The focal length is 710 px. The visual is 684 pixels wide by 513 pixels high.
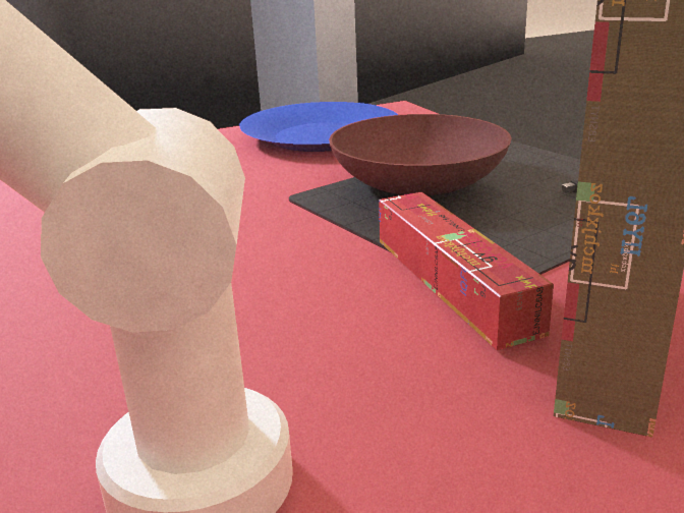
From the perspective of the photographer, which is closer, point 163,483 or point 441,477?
point 163,483

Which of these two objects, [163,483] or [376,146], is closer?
[163,483]

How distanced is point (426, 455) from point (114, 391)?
0.688ft

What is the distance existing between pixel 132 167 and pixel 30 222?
535mm

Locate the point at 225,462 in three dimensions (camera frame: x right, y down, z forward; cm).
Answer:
(-5.7, 10.1, 35.0)

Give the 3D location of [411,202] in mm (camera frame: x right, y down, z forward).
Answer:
(62, -48, 625)

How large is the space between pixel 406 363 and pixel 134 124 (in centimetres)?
26.0

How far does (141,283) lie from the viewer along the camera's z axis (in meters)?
0.29

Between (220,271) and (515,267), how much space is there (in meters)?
0.28

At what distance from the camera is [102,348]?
20.33 inches

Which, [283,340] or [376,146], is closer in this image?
[283,340]

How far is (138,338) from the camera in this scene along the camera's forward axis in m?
0.31

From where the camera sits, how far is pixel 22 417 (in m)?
0.45

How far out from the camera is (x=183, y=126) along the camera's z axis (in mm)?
319

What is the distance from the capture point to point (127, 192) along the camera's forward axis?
27.0 centimetres

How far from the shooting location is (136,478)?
344 mm

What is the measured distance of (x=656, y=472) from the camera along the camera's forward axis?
376 mm
